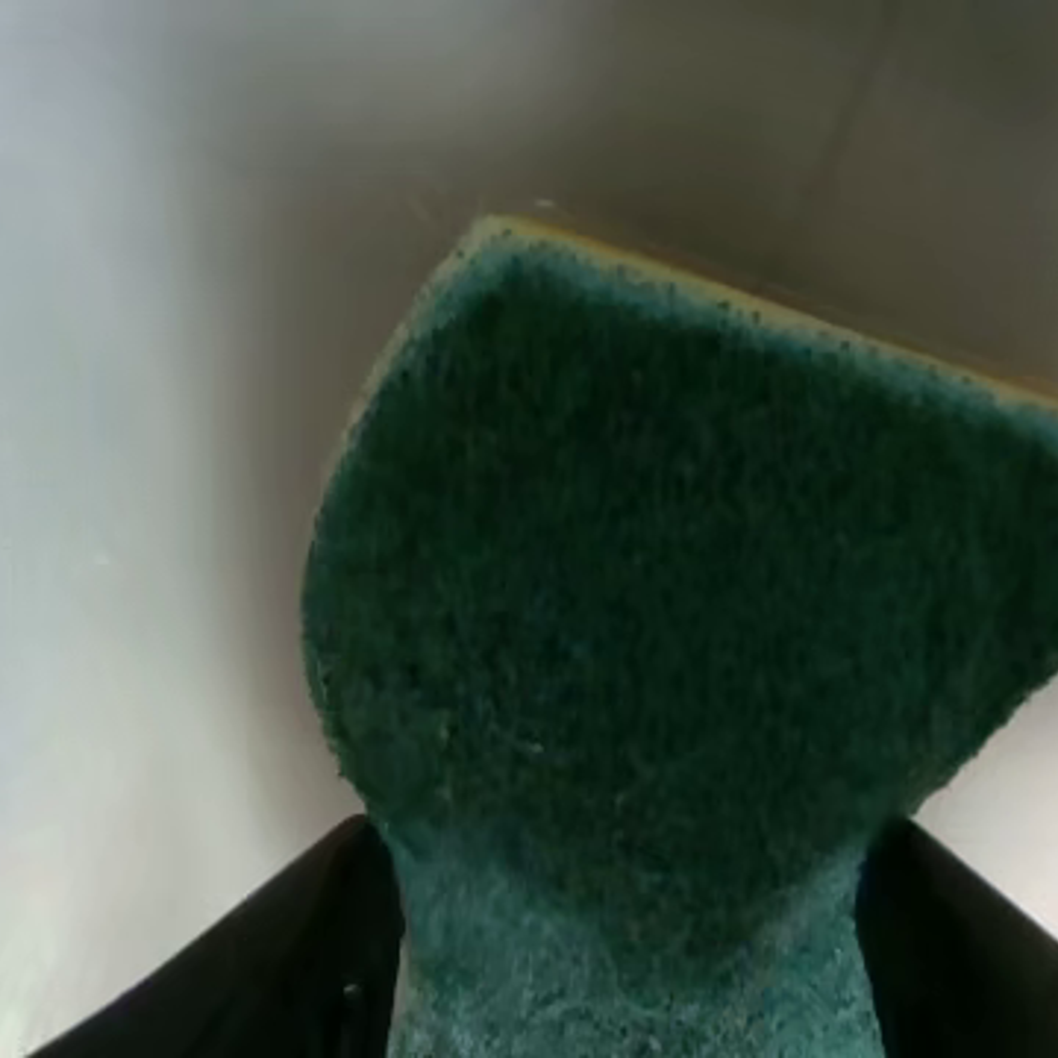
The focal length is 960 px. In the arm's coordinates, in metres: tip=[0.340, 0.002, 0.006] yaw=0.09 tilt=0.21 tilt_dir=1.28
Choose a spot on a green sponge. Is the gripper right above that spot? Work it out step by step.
Green sponge: pixel (724, 553)
Going straight down, the gripper lands at: (620, 868)
Offset right in the picture ≈ 0.006 m
Offset up in the picture ≈ 0.036 m
Picture right, in the arm's axes = (cos(yaw), sin(yaw)) = (cos(0.09), sin(0.09)) = (0.996, 0.090)
Picture up, in the arm's axes = (-sin(yaw), cos(yaw)) = (-0.090, 0.996)
Move = offset right · picture right + offset up · picture up = 0.006 · (0.996, 0.090) + 0.036 · (-0.090, 0.996) = (0.003, 0.036) m
Goal = tip + move = (0.340, 0.002) + (0.003, 0.036) = (0.343, 0.038) m
Distance to move = √(0.003² + 0.036²) = 0.036 m
Lined up (within 0.02 m)? 0.036 ≥ 0.02, so no
